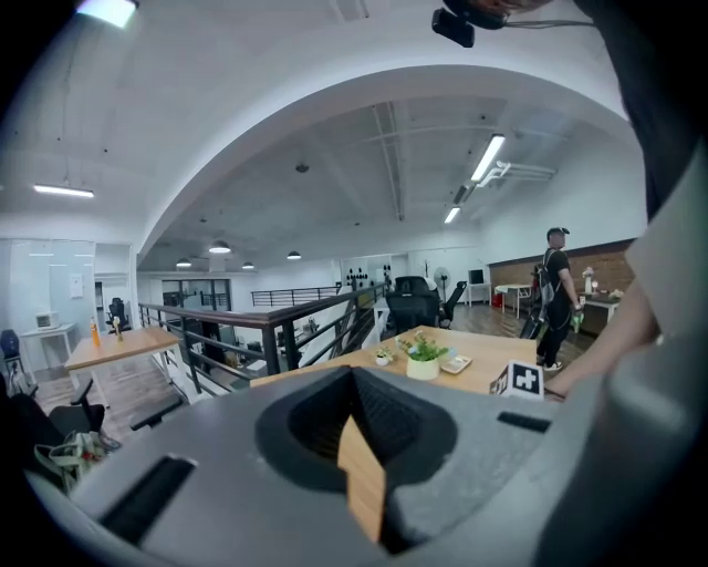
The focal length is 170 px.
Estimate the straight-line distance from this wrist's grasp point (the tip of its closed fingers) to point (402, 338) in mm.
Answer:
1026

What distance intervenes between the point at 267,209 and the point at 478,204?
6238mm

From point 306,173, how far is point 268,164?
31.54 inches

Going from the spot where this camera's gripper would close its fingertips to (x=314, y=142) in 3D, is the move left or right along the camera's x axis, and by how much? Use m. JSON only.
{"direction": "left", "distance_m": 0.622}

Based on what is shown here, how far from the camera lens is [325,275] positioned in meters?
5.64

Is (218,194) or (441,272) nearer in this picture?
(218,194)

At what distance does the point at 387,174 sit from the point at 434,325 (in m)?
3.37

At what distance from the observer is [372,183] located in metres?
3.62

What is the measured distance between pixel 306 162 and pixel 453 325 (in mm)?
4546

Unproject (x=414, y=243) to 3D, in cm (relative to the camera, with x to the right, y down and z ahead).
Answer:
(204.5, -133.0, 522.1)

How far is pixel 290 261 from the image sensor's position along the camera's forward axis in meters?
5.84

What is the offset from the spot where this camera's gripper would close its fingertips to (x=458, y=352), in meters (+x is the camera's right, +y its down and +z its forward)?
(0.520, 0.292, 0.603)

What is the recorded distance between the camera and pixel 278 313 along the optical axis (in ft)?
2.67

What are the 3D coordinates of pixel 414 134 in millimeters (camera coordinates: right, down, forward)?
(1008, -2420, 2080)

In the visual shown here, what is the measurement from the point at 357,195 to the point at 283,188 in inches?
74.53

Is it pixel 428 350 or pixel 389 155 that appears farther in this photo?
pixel 389 155

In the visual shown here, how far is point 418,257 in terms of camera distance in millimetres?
5211

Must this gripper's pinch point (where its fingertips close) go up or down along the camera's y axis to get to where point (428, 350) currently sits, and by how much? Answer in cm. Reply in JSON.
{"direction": "down", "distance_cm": 19.5}

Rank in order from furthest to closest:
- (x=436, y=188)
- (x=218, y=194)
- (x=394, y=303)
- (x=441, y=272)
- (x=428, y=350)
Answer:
1. (x=441, y=272)
2. (x=436, y=188)
3. (x=218, y=194)
4. (x=394, y=303)
5. (x=428, y=350)

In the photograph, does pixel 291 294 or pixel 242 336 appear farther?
pixel 242 336

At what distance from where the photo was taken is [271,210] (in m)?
4.43

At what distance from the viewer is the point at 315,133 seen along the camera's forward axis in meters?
2.04

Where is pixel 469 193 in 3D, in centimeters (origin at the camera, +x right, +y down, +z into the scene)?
(246.2, -189.4, 282.3)

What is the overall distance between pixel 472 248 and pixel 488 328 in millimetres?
3252

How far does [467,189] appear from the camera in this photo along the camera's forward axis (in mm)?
2689

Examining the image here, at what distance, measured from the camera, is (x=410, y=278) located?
144.9cm

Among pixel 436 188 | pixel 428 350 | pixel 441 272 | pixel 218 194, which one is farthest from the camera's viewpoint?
pixel 441 272
